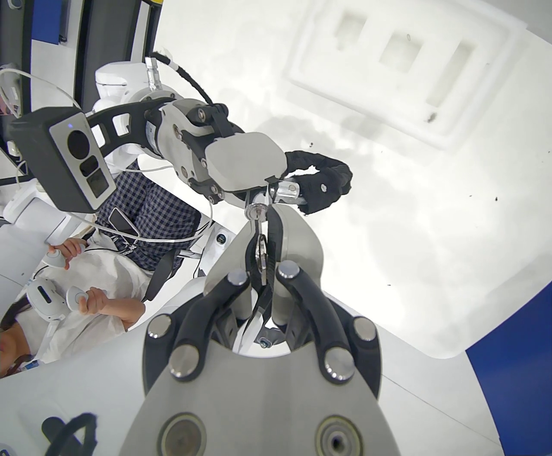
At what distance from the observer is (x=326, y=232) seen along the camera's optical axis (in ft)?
1.572

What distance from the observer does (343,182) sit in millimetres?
194

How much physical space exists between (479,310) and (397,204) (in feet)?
0.927

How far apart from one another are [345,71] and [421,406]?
1872mm

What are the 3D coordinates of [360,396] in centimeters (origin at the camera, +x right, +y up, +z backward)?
(2.3, -4.6, -5.1)

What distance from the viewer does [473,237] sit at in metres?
0.366

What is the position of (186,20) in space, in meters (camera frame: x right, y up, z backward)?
(-0.203, 0.463, -0.450)

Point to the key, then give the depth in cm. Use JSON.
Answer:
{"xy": [261, 251], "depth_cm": 11.7}

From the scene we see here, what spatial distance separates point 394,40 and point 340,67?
0.288 feet

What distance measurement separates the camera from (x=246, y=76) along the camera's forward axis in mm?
438

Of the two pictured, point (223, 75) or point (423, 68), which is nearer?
point (423, 68)

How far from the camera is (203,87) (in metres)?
0.484

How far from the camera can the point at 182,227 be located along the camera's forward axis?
0.766 meters

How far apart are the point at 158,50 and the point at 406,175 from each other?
0.659 meters

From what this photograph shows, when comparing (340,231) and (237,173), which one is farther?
(340,231)

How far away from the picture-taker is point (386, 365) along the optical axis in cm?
122.6

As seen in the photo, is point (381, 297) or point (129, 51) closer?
point (381, 297)

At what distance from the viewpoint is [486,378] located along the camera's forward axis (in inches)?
14.76

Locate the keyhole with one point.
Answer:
(252, 213)
